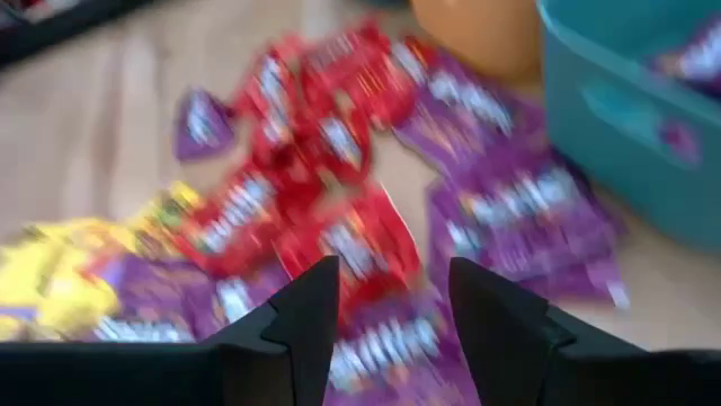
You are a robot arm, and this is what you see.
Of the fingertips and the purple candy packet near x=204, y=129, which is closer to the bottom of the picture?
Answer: The fingertips.
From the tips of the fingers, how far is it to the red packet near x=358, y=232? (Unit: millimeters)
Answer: 83 millimeters.
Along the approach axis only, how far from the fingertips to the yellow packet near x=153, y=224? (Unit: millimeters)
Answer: 119 millimeters.
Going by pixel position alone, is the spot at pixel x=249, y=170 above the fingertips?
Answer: Yes.
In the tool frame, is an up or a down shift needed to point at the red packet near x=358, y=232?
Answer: Down.
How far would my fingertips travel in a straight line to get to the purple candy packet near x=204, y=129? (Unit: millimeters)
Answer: 236 millimeters.
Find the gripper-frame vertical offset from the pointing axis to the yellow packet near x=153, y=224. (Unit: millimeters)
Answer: Down by 39 millimeters.
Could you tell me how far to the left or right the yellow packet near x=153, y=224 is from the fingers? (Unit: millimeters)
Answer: Left by 146 millimeters.
